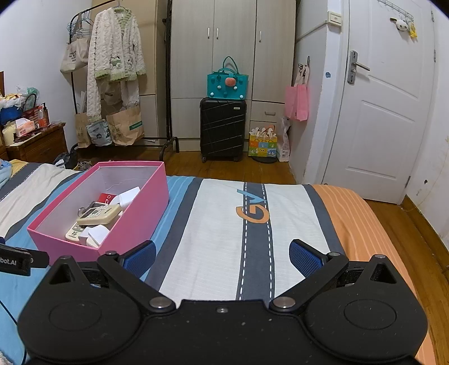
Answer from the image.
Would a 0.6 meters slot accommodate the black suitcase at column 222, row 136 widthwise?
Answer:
Yes.
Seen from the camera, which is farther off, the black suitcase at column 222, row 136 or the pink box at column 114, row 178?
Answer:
The black suitcase.
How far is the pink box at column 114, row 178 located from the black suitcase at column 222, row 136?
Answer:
1225 millimeters.
